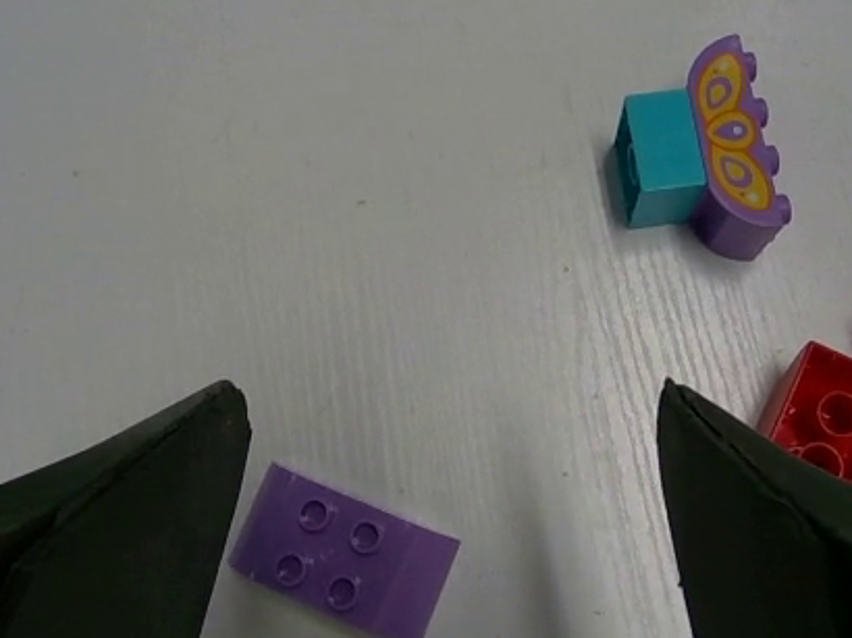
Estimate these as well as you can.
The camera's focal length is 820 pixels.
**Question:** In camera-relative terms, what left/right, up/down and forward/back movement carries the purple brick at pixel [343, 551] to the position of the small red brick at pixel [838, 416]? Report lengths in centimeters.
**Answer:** right by 14.0 / up by 3.8 / forward by 0.2

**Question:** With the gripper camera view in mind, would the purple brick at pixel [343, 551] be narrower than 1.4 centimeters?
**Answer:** No

